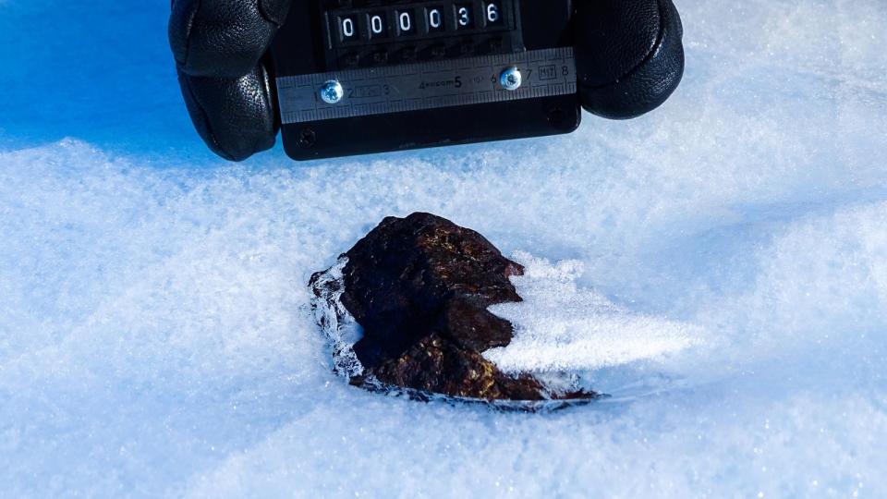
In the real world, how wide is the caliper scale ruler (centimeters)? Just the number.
1.3
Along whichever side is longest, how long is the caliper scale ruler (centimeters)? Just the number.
8.3
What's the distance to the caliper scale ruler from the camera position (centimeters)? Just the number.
39.9
